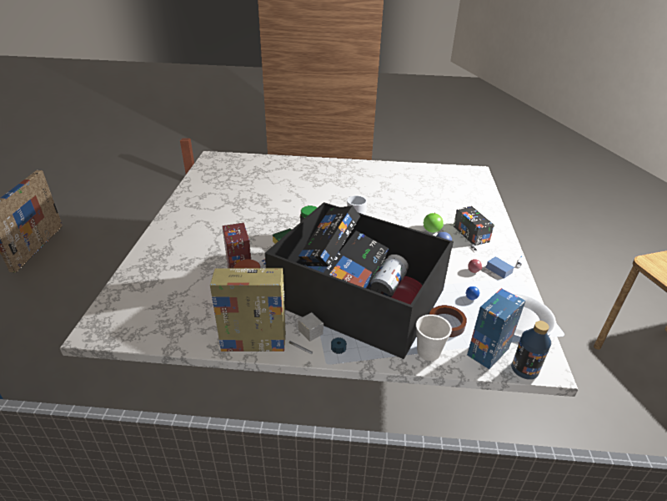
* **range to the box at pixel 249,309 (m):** 1.09
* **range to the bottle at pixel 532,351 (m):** 1.07
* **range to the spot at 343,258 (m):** 1.23
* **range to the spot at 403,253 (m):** 1.37
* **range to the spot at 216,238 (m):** 1.56
